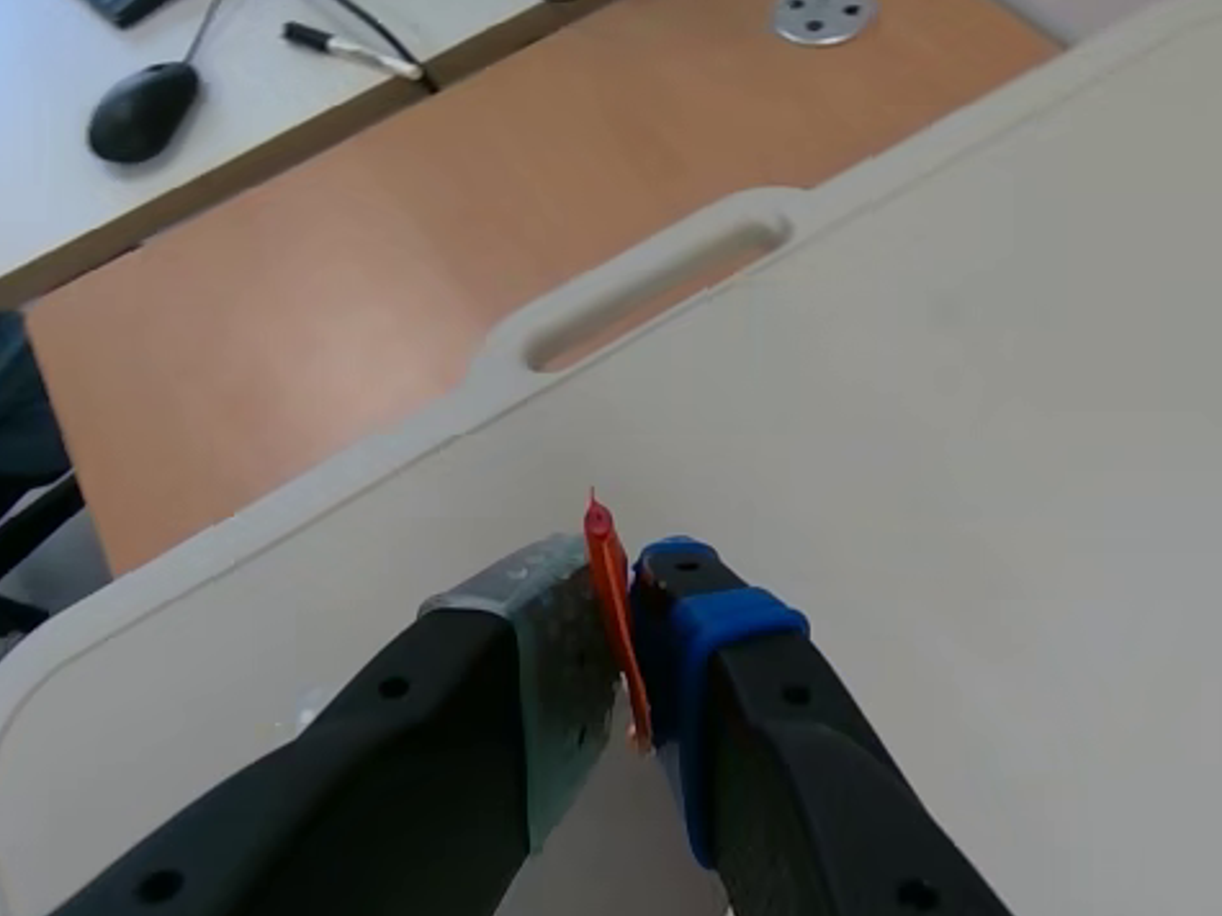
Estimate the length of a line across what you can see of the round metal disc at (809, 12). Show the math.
True size ≈ 7.3 cm
Edge pixels: (773, 12), (873, 12)
Size in the image = 873 - 773 = 100 px
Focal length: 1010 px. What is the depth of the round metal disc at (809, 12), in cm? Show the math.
Distance from the camera = focal length · true size / size in the image = 1010 · 7.3 / 100 = 73.7 cm
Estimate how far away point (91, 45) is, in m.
0.82
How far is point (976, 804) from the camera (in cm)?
25.0
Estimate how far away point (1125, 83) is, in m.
0.35
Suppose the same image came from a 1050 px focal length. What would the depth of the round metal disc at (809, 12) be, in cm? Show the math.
Distance from the camera = focal length · true size / size in the image = 1050 · 7.3 / 100 = 76.7 cm
